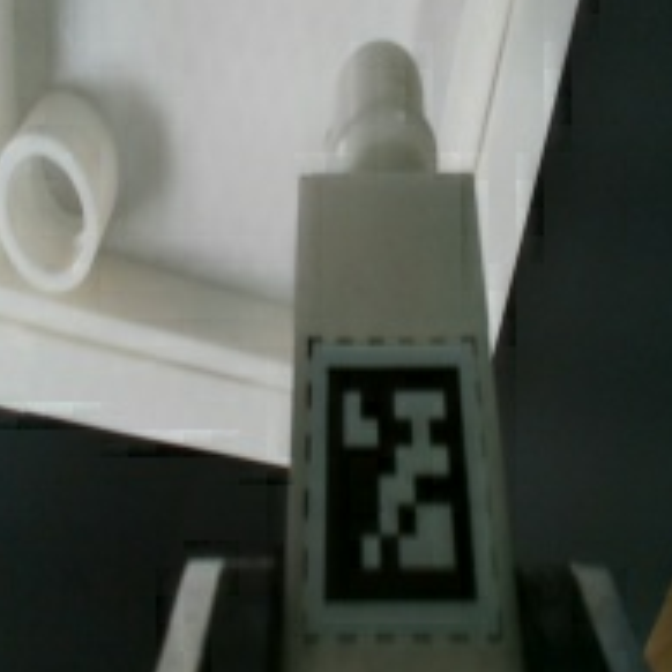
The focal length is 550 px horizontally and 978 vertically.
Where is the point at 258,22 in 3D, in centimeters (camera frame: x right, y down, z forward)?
(-2.8, -6.3, 19.4)

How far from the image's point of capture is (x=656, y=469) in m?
0.269

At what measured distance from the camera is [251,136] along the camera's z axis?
8.14 inches

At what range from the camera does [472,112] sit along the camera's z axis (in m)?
0.181

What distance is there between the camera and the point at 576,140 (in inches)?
8.45

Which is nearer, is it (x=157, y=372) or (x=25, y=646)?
(x=157, y=372)

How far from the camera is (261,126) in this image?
205 millimetres

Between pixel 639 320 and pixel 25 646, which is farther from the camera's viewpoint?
pixel 25 646

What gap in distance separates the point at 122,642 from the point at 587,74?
263 mm

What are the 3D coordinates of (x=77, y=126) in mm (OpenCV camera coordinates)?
(-87, -40, 189)

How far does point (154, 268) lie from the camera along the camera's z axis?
22.0cm

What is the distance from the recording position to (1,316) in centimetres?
20.2

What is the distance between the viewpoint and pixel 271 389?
21.0cm

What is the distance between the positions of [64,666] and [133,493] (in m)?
0.079

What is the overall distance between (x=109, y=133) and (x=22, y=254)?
0.122ft

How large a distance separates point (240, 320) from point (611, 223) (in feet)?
0.510

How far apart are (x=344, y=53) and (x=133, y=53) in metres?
0.075

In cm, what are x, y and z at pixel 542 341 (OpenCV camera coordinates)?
(9.3, 0.1, 24.3)

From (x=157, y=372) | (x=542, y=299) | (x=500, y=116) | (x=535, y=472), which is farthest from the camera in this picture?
(x=535, y=472)

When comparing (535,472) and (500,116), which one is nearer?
(500,116)

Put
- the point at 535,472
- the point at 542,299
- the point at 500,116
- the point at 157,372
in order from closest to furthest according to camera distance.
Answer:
the point at 500,116 < the point at 157,372 < the point at 542,299 < the point at 535,472

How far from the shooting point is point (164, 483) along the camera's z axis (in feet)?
0.840

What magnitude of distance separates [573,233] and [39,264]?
0.205 m
